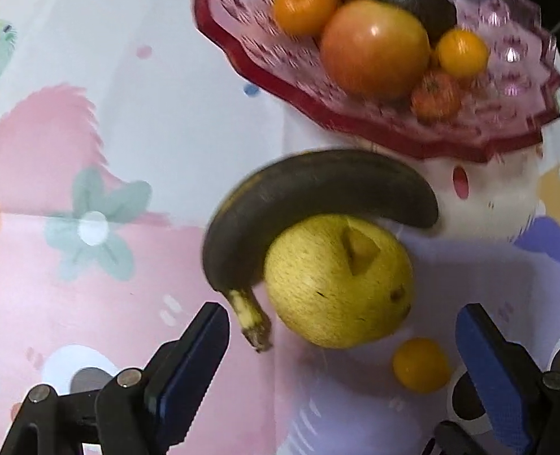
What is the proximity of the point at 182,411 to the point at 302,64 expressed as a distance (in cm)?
20.2

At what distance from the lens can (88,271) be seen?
0.19 metres

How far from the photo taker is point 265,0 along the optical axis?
211mm

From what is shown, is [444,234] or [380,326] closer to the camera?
[380,326]

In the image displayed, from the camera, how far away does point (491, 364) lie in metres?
0.08

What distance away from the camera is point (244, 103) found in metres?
0.22

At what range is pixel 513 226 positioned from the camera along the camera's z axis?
0.22 meters

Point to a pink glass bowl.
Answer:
(516, 100)

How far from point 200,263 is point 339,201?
89mm

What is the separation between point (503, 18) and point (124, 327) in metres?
0.37

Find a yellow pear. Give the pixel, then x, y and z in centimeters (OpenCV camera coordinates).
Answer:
[338, 281], at (2.4, 2.2, 14.2)

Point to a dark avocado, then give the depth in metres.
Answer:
[422, 4], 0.190 metres

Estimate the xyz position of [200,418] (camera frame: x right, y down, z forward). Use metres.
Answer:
(-0.050, 0.110, 0.178)

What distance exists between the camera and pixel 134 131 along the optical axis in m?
0.21

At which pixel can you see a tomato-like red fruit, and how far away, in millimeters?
(376, 49), 168 millimeters

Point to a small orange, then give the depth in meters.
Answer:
(421, 364), 0.171 meters

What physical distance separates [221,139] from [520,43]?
24.7 centimetres

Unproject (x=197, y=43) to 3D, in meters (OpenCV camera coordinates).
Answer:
(-0.065, -0.133, 0.227)

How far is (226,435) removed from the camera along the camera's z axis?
0.18 metres

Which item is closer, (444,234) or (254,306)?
(254,306)

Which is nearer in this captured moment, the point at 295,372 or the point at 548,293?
the point at 295,372

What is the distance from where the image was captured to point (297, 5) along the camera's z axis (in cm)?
19.0
